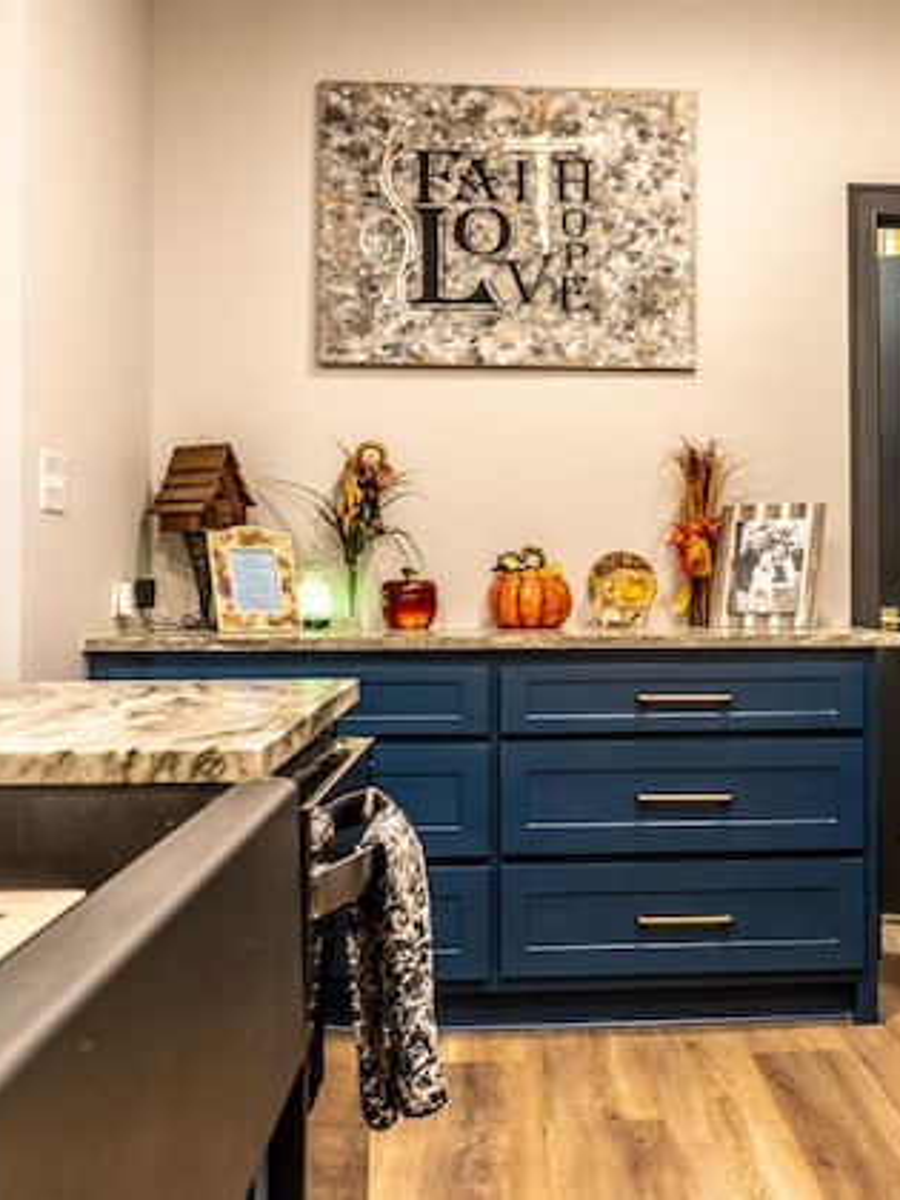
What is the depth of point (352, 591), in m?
3.477
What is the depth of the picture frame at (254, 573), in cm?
313.7
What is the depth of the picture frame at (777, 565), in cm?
346.5
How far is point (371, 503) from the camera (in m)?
3.434
